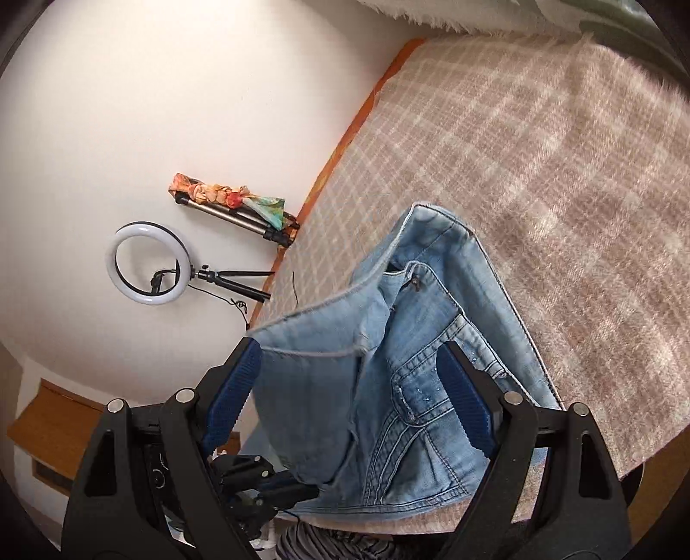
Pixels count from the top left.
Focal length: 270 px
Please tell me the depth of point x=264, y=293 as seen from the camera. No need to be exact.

72 centimetres

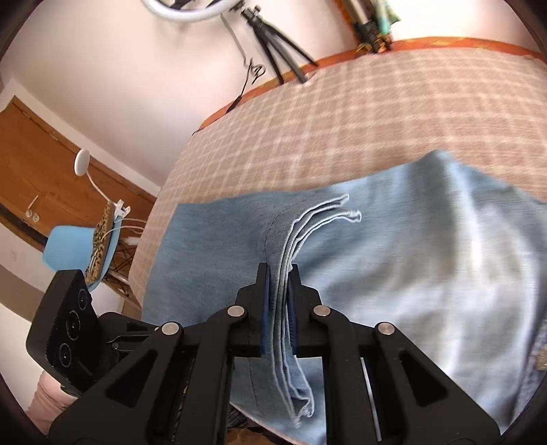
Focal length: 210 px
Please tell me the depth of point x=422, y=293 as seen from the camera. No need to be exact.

12 centimetres

